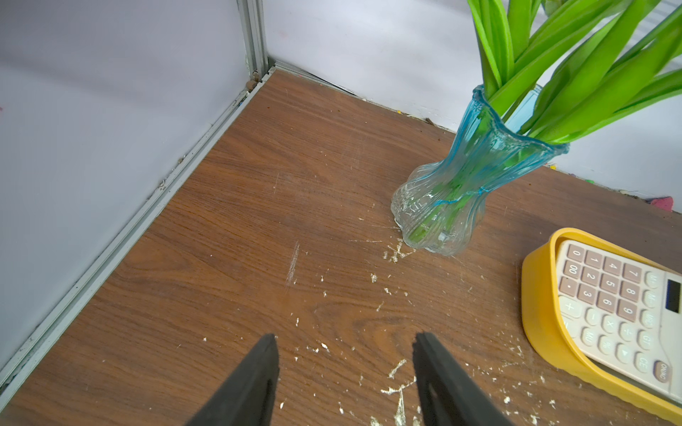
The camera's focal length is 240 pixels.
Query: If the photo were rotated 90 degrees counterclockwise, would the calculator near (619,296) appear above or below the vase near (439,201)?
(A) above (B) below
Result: A
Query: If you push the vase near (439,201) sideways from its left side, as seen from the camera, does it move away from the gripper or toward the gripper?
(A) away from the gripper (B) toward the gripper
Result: A
